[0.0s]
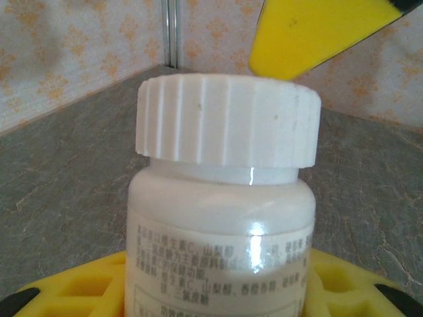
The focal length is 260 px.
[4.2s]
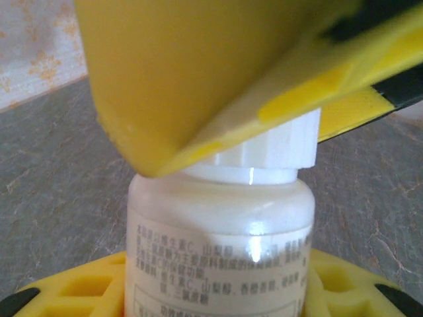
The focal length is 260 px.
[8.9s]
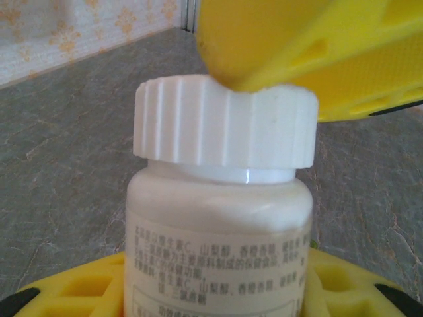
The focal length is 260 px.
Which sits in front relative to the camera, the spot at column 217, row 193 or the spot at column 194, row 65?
The spot at column 217, row 193 is the nearer one.
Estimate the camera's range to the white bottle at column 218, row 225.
5.0 cm.
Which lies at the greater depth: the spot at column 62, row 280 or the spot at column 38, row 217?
The spot at column 38, row 217 is further away.
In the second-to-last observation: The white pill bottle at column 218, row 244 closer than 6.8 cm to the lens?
Yep.
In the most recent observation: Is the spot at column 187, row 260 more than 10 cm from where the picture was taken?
Nope.
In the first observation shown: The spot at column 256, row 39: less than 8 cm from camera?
Nope.
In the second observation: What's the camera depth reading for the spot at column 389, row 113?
The camera is 9.1 cm from the spot at column 389, row 113.
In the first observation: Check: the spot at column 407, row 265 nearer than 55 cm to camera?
Yep.
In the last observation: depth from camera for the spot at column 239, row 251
It's 5.0 cm away.
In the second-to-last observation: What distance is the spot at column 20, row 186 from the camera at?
Roughly 29.4 cm from the viewpoint.
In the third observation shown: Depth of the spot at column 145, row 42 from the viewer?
Looks like 56.0 cm.
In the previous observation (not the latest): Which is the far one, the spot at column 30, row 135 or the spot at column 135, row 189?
The spot at column 30, row 135 is further.
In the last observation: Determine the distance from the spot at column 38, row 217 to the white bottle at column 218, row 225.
Straight line: 25.4 cm.
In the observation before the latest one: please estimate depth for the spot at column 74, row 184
30.3 cm from the camera.
